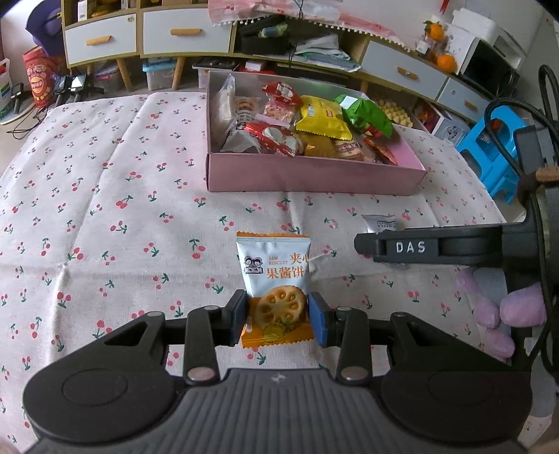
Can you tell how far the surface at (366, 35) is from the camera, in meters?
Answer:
0.784
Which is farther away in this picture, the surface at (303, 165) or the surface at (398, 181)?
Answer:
surface at (398, 181)
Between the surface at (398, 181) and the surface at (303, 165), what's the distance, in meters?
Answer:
0.126
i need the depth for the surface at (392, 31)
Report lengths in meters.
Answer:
0.801
